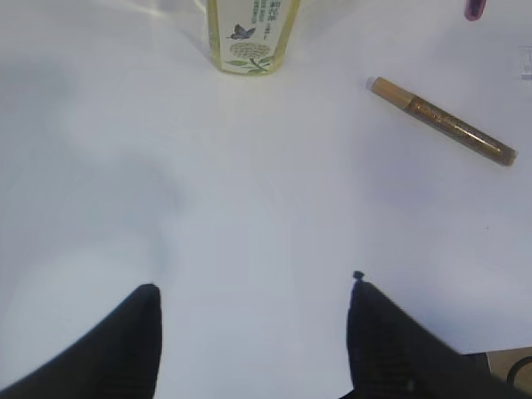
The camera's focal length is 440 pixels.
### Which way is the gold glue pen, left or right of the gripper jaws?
right

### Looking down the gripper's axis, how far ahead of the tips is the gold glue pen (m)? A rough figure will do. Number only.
0.26

